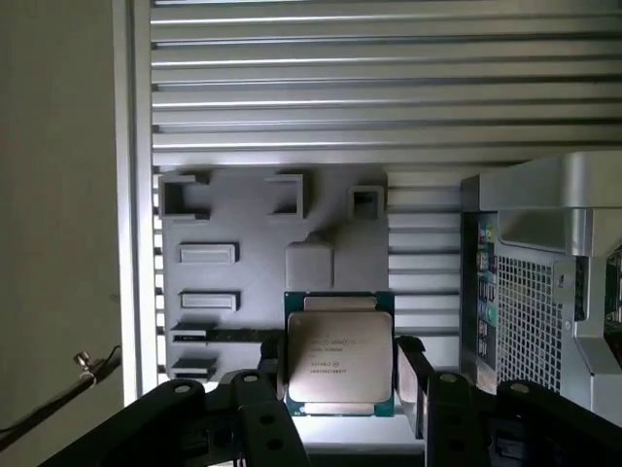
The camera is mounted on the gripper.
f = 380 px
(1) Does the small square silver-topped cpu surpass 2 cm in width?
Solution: Yes.
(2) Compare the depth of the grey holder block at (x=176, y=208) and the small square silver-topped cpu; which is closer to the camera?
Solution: The small square silver-topped cpu.
